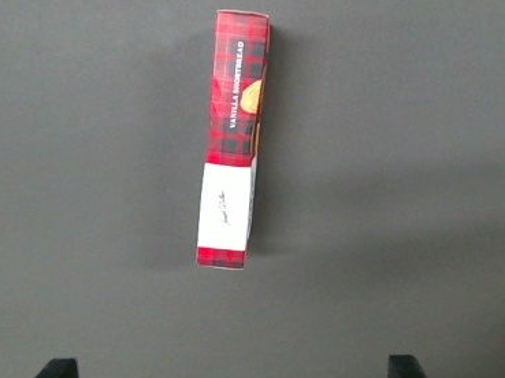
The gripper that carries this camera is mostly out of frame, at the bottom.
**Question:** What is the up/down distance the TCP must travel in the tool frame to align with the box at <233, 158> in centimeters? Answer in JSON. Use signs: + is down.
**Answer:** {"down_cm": -3.3}

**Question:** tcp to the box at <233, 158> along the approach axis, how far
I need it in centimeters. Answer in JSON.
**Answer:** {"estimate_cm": 28.2}

